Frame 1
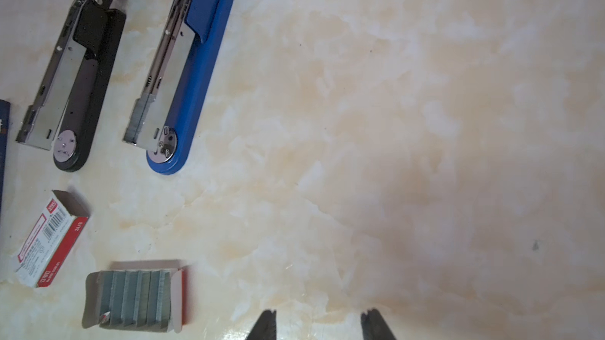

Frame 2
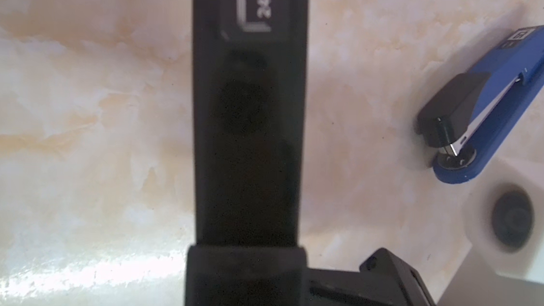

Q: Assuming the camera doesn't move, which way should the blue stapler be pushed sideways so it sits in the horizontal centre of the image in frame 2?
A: left
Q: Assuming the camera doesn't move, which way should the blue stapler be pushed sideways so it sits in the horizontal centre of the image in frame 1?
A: right
